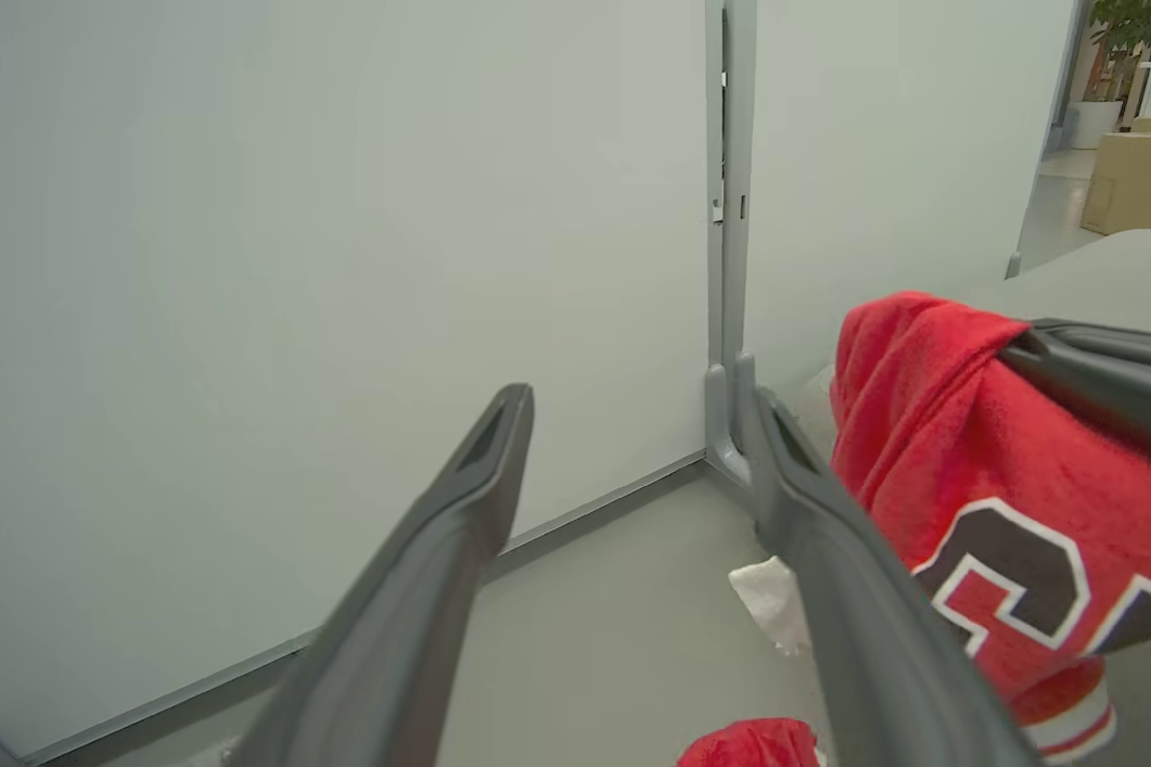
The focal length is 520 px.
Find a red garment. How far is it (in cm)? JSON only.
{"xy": [1061, 540], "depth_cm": 13.7}
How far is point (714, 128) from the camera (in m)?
0.722
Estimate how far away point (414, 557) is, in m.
0.072
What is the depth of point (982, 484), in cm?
15.1
